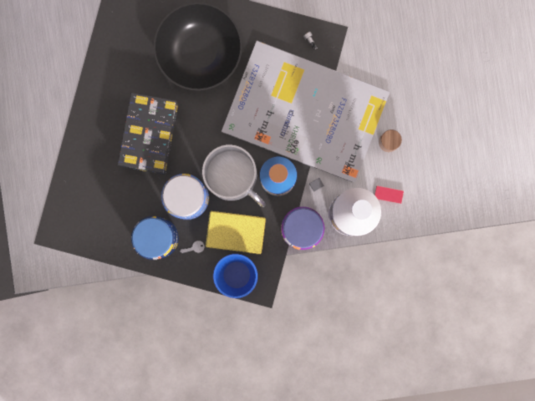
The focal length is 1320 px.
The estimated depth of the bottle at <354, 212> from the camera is 2.0 m.
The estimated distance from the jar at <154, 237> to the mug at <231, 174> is 0.2 m.
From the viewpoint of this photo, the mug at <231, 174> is 2.3 m away.
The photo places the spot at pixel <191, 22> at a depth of 2.3 m.
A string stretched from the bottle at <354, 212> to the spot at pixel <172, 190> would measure 0.3 m.
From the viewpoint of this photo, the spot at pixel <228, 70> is 2.3 m away.
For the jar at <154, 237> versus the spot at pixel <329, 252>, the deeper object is the spot at pixel <329, 252>.
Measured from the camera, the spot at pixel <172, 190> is 2.2 m away.
